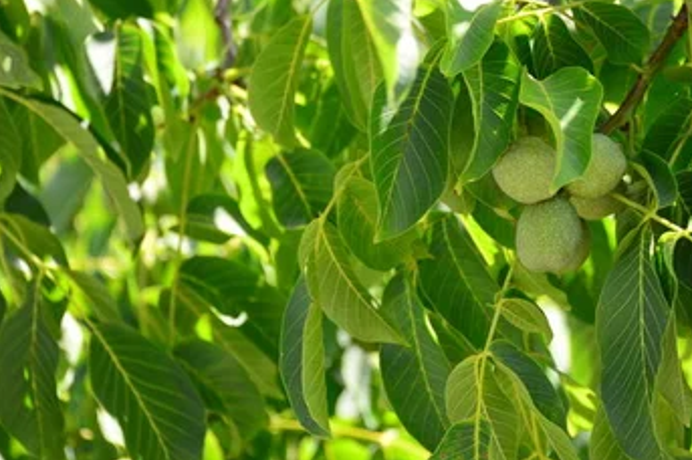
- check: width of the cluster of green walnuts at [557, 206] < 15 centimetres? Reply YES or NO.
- YES
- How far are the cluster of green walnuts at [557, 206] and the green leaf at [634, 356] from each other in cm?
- 10 centimetres
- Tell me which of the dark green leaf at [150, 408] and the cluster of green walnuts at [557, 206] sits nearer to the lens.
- The cluster of green walnuts
